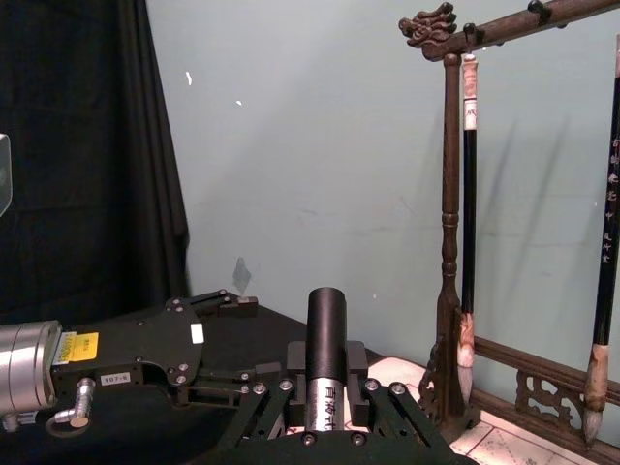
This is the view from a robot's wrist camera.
1. Give the depth of the point at x=288, y=394 relative to the camera.
[A] 241 mm [B] 133 mm
B
2. Camera distance of the marker @ x=327, y=338?
[A] 109 mm [B] 152 mm
B
3. How far away from the viewer does the point at x=328, y=169 sit?
[A] 319 mm [B] 540 mm [C] 189 mm [D] 912 mm
B
